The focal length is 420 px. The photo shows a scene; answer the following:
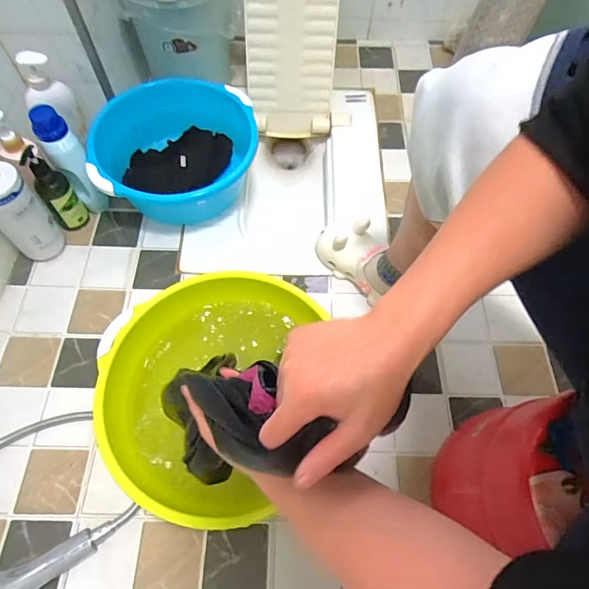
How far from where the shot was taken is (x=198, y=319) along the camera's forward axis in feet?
2.38

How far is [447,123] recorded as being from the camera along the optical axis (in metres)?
0.44

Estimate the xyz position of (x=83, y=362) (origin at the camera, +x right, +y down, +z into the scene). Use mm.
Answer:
(-384, 124, 762)

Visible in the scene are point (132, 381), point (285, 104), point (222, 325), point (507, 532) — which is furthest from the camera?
point (285, 104)

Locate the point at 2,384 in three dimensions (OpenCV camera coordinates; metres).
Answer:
(-0.521, 0.160, 0.746)

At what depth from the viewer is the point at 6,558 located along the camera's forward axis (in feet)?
1.99

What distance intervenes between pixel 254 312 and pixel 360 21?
3.115 ft

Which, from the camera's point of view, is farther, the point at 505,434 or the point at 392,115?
the point at 392,115

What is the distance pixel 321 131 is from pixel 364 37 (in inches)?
13.90

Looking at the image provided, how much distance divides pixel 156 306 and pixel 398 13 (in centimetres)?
107.8

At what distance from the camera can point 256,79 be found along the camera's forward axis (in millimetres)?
1039

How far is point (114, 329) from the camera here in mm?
632

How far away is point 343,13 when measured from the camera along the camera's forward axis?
1.14m

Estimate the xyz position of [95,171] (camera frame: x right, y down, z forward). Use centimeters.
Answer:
(-37.9, -23.4, 79.8)

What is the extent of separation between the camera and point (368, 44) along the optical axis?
1.23m

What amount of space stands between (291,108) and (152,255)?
540mm

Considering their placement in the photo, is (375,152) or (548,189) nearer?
(548,189)

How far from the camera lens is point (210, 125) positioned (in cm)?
97.3

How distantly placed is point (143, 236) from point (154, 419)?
42.4 cm

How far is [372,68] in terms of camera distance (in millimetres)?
1157

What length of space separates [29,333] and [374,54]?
3.895ft

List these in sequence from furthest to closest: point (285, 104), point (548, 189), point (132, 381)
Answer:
point (285, 104) → point (132, 381) → point (548, 189)

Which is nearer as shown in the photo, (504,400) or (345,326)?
(345,326)
